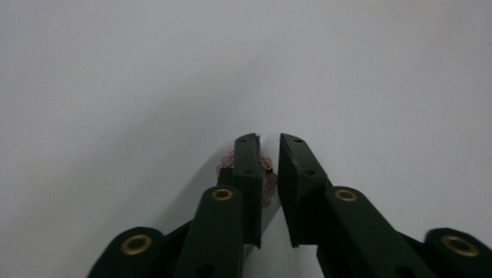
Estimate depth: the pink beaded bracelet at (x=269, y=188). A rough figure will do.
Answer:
11 cm
